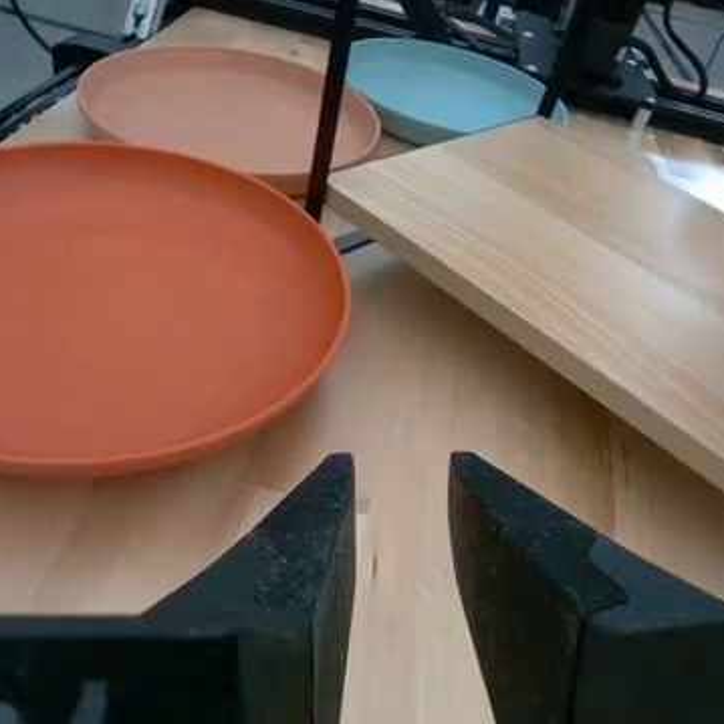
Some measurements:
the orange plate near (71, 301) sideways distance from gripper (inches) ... left 4.9
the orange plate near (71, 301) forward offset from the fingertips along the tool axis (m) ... 0.163
